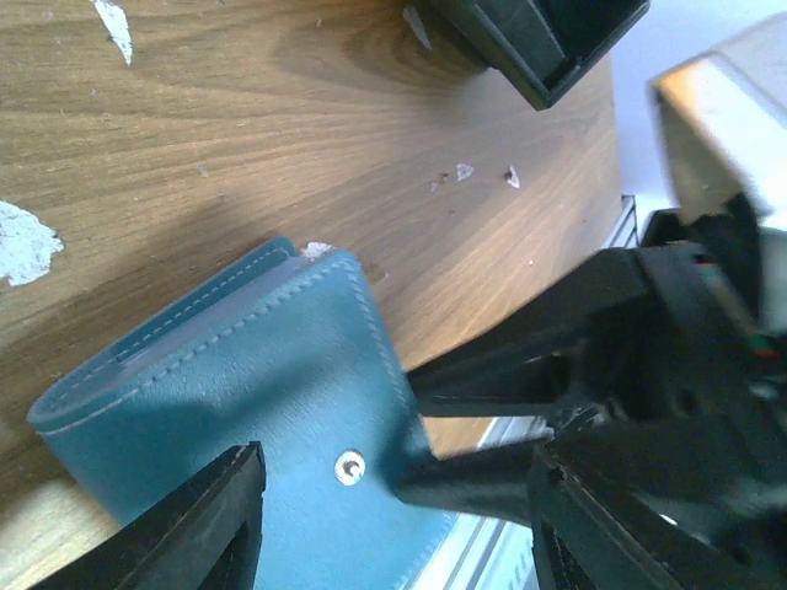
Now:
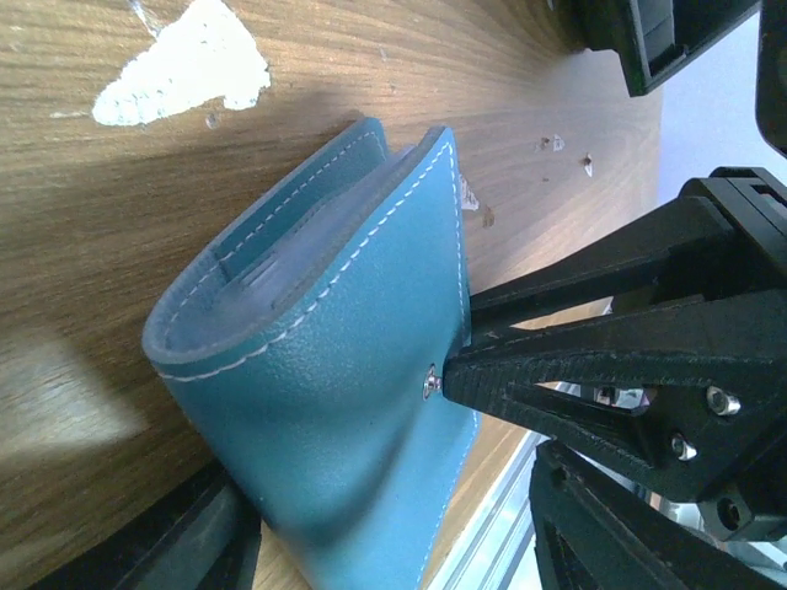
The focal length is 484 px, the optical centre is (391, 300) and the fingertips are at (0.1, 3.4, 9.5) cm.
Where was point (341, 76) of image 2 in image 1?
[151, 210]
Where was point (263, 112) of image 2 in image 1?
[60, 274]
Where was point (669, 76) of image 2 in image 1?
[570, 86]
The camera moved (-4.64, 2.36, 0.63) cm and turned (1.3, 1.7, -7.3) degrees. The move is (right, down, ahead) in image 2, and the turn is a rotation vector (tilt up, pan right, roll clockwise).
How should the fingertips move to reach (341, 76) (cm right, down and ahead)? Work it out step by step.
In image 1: (151, 210)
Lens distortion: small
With the camera's turn undone = (151, 210) rotated by (-1.3, -1.7, 7.3) degrees = (147, 189)
Parallax in x = 147 - 341 = -194 px
Pixels from centre = 147 - 391 = -244 px
Depth = (focal length * move right - pixels from centre * move ahead) / parallax = (484 * (-4.64) - (-244) * 0.63) / (-194) = (-2245.76 - (-153.72)) / (-194) = -2092.04 / (-194) = 10.8 cm
Right of the camera = (x - centre x) * depth / focal length = (341 - 391) * 10.8 / 484 = -1.1 cm
Down from the camera = (y - centre y) * depth / focal length = (76 - 300) * 10.8 / 484 = -5.0 cm
Offset = (right, down, depth) - fingertips = (-1.1, -5.0, 10.8) - (0.1, 3.4, 9.5) = (-1.2, -8.4, 1.3) cm
Between the fingers? no
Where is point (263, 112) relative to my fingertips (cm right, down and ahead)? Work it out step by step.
In image 1: (60, 274)
Lens distortion: small
With the camera's turn undone = (60, 274) rotated by (-1.3, -1.7, 7.3) degrees = (45, 241)
Parallax in x = 45 - 263 = -218 px
Pixels from centre = 45 - 391 = -346 px
Depth = (focal length * move right - pixels from centre * move ahead) / parallax = (484 * (-4.64) - (-346) * 0.63) / (-218) = (-2245.76 - (-217.98)) / (-218) = -2027.78 / (-218) = 9.3 cm
Right of the camera = (x - centre x) * depth / focal length = (263 - 391) * 9.3 / 484 = -2.5 cm
Down from the camera = (y - centre y) * depth / focal length = (112 - 300) * 9.3 / 484 = -3.6 cm
Offset = (right, down, depth) - fingertips = (-2.5, -3.6, 9.3) - (0.1, 3.4, 9.5) = (-2.6, -7.0, -0.2) cm
Between the fingers? no
